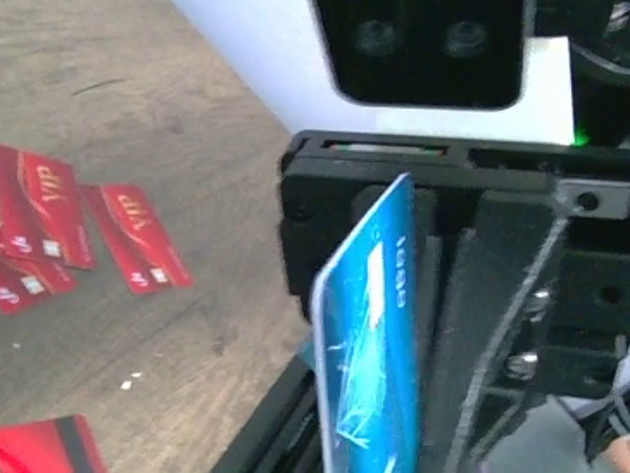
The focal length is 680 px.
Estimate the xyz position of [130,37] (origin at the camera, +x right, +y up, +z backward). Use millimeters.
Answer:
(-161, 173, -618)

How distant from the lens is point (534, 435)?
66.9 centimetres

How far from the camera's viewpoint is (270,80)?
76.9 cm

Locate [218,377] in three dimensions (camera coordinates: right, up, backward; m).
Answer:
(-0.062, -0.091, -0.435)

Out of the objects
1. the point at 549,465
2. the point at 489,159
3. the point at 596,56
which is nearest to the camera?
the point at 489,159

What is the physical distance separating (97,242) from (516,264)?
0.341m

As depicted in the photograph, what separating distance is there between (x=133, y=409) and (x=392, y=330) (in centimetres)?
30.1

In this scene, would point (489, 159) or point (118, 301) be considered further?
point (118, 301)

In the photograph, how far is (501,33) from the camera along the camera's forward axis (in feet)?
0.446

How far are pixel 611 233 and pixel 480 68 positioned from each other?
0.209ft

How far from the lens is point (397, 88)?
15.4cm

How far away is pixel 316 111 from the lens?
0.763 m

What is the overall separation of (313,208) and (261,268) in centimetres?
36.3

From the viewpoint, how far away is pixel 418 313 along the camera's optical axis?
146 millimetres

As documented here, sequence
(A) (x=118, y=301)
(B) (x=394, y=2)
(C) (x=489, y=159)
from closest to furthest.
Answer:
(B) (x=394, y=2)
(C) (x=489, y=159)
(A) (x=118, y=301)

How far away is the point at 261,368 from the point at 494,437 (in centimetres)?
32.0

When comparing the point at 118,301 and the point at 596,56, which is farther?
the point at 118,301

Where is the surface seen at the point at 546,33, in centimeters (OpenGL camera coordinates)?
(4.9, 4.3, -14.7)

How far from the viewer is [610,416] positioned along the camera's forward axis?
0.713m

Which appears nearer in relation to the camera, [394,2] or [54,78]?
[394,2]

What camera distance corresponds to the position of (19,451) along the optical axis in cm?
31.5

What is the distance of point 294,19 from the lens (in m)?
0.738

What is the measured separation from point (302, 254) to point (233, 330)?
292 millimetres
